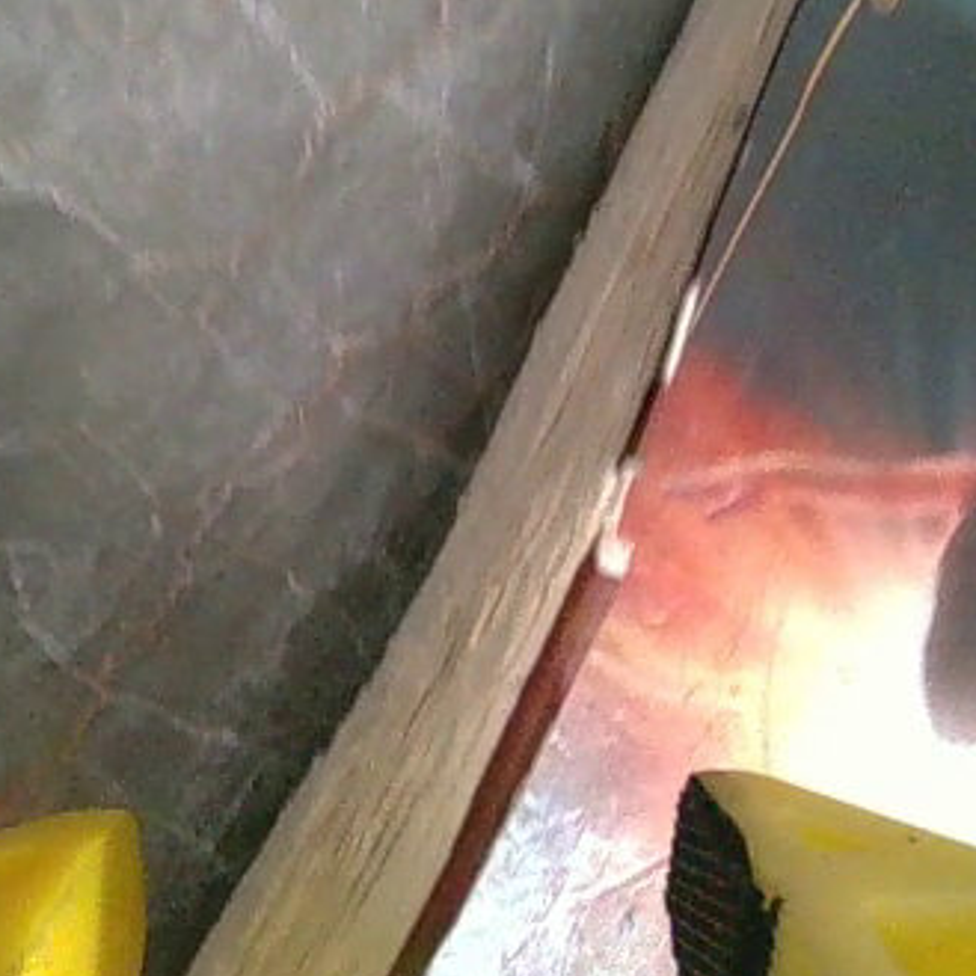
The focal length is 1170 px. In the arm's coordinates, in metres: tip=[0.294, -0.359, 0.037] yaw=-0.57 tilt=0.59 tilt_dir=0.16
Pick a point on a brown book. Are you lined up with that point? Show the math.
Brown book: at (915, 488)
Where the gripper would land: (374, 803)
Gap right in the image ≈ 0.064 m
Gap up in the image ≈ 0.022 m
Image right, in the arm's axes = (cos(yaw), sin(yaw)) = (cos(-0.57), sin(-0.57)) = (0.842, -0.540)
Image up, in the arm's axes = (-sin(yaw), cos(yaw)) = (0.540, 0.842)
Move = gap right × image right + gap up × image up = 0.064 × (0.842, -0.540) + 0.022 × (0.540, 0.842) = (0.066, -0.016) m
Goal = tip + move = (0.294, -0.359) + (0.066, -0.016) = (0.360, -0.375) m
Distance to move = √(0.066² + (-0.016)²) = 0.068 m
Lined up (within 0.02 m)? 0.068 ≥ 0.02, so no
